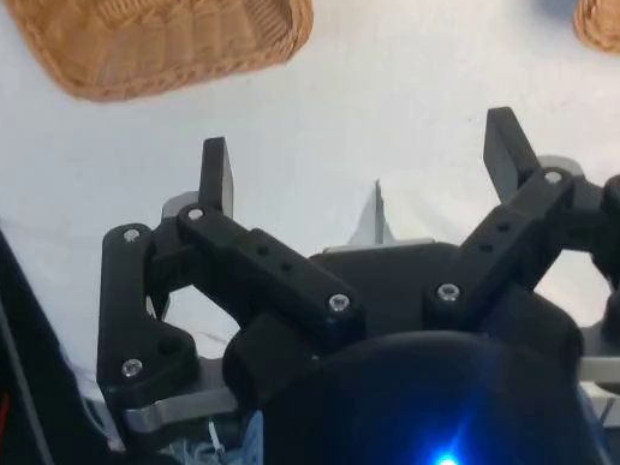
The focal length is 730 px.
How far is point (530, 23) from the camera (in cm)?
57.3
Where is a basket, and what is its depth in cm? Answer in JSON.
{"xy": [125, 17], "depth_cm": 55.7}
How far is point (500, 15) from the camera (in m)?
0.568
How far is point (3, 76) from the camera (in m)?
0.610
